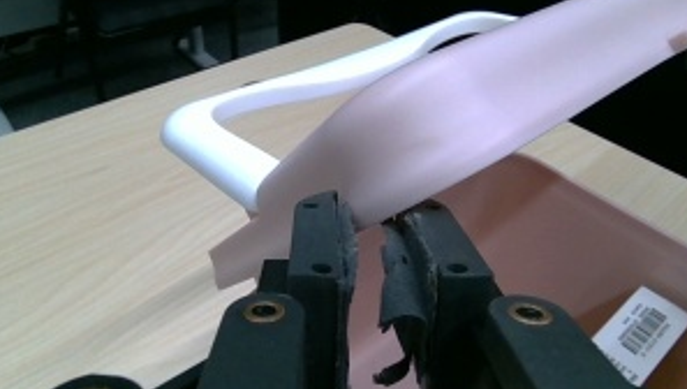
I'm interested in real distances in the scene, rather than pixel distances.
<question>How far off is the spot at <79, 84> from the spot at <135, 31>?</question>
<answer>Between the spot at <135, 31> and the spot at <79, 84>, the distance is 67.6 centimeters.</answer>
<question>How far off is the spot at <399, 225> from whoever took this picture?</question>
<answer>The photo places the spot at <399, 225> at a depth of 10.5 centimeters.</answer>
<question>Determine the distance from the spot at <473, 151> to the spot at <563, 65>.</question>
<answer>The distance of the spot at <473, 151> from the spot at <563, 65> is about 4.3 centimeters.</answer>
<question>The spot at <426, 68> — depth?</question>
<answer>Relative to the camera, the spot at <426, 68> sits at a depth of 10.4 centimeters.</answer>
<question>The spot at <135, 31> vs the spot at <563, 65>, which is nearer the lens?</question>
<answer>Between the spot at <135, 31> and the spot at <563, 65>, the lens is nearest to the spot at <563, 65>.</answer>
